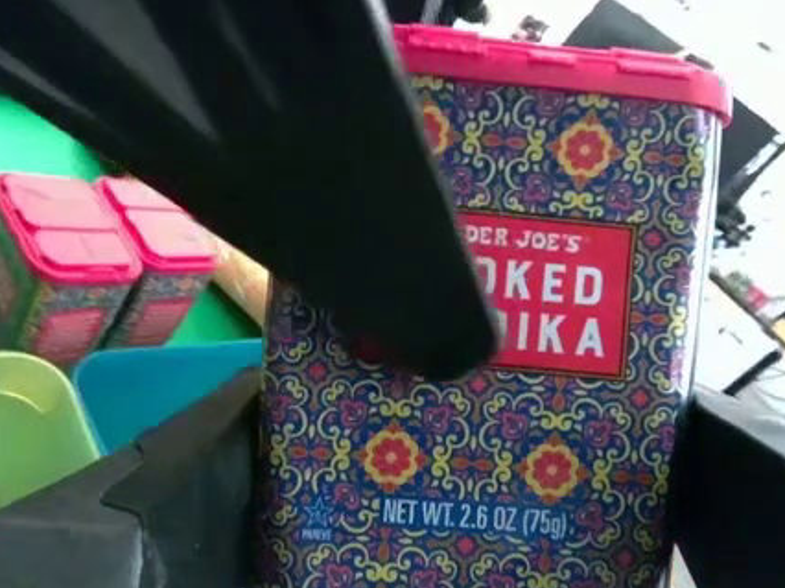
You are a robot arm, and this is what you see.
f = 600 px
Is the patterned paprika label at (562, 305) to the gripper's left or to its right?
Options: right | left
right
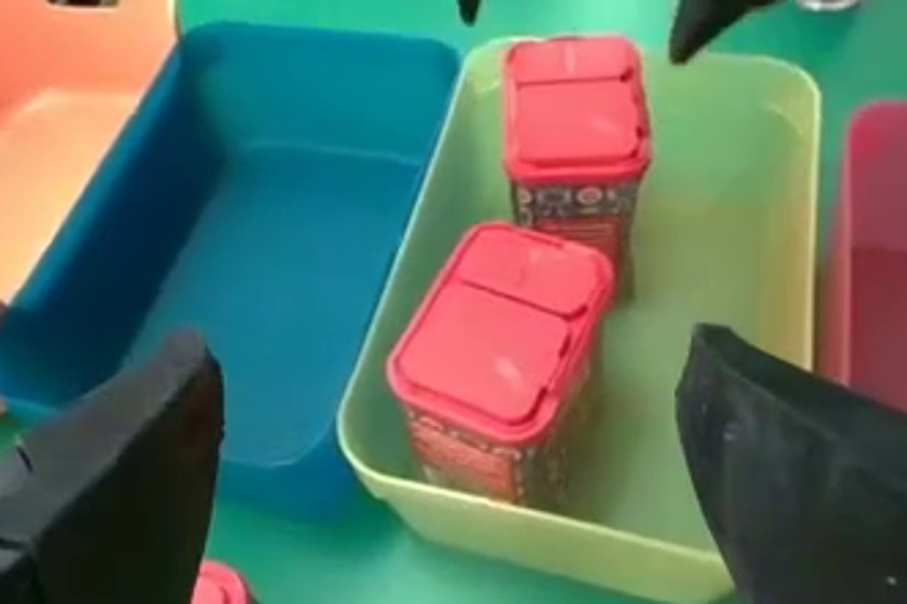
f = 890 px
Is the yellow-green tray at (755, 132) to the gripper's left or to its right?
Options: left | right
right
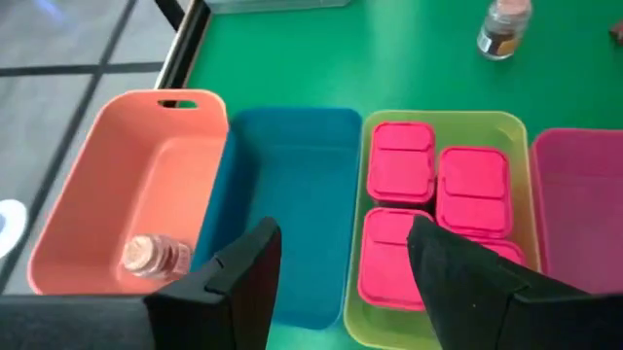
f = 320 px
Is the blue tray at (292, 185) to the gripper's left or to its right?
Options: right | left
left
